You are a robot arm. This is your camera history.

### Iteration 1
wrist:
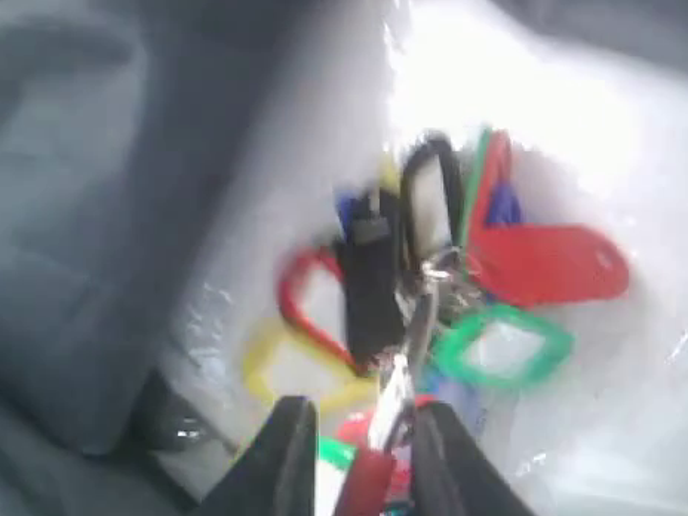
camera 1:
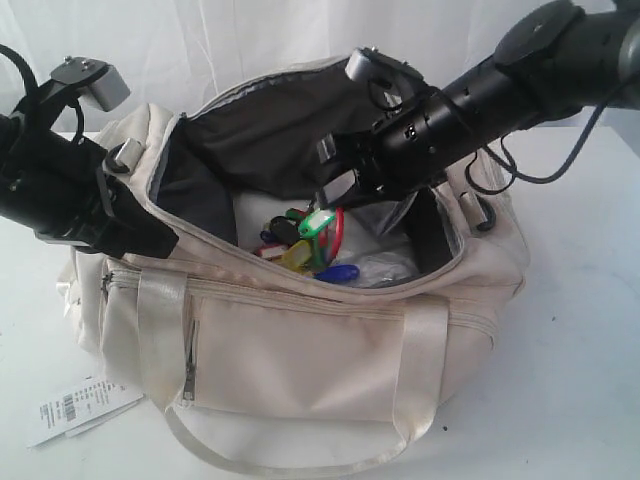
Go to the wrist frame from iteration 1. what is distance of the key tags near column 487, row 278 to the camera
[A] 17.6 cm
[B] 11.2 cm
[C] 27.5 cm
[A]

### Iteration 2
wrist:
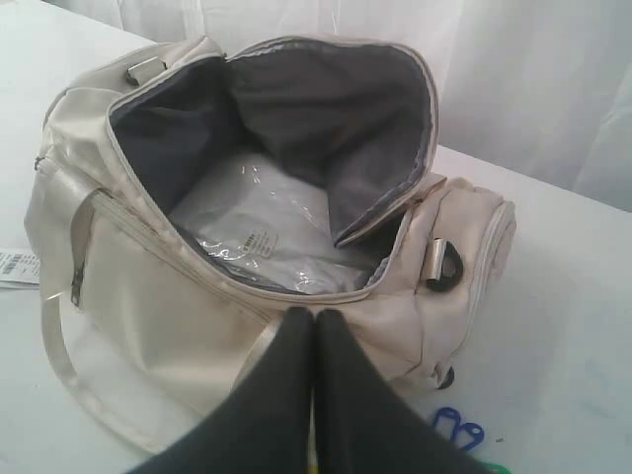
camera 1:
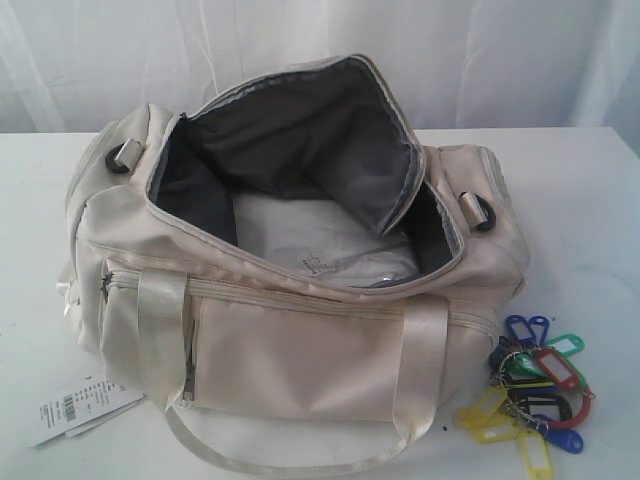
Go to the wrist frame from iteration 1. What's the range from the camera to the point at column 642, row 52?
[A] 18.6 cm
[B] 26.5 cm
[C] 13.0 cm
[A]
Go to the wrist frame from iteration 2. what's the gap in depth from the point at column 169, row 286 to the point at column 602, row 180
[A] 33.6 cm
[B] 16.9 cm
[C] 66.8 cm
[A]

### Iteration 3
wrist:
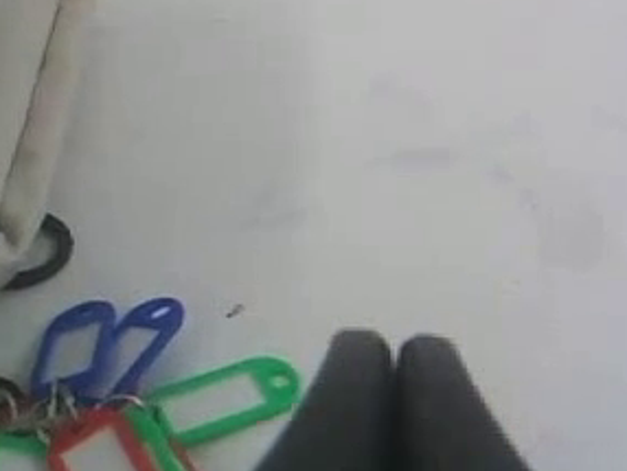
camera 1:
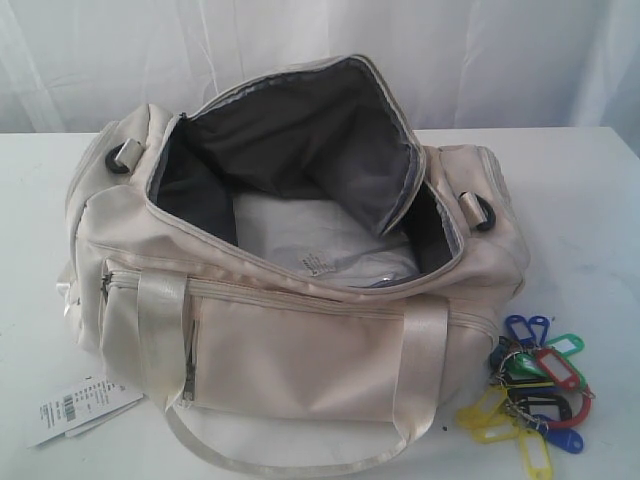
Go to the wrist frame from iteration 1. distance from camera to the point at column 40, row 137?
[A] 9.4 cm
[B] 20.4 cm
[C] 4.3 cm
[B]
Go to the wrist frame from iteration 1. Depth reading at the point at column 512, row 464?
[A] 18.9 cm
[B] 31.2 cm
[A]
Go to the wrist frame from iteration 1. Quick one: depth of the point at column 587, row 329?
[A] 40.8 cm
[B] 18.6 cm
[B]
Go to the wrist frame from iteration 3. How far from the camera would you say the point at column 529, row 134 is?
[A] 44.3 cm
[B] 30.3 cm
[A]
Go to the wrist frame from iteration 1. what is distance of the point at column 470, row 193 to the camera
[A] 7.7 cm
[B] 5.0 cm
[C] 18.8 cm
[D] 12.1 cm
[C]
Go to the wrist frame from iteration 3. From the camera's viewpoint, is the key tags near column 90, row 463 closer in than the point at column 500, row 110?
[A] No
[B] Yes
[B]
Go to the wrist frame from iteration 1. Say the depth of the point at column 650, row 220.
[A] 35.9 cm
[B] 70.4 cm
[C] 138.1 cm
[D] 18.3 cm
[D]
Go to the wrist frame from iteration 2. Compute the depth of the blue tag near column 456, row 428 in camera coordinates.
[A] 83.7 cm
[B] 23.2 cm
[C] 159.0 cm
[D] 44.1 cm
[D]
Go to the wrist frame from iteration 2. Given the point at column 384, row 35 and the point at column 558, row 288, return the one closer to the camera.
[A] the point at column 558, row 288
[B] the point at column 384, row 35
[A]
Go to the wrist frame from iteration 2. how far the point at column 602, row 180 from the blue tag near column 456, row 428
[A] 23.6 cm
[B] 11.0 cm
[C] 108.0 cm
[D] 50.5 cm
[D]
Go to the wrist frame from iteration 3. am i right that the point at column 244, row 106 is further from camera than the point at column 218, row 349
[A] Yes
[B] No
[A]
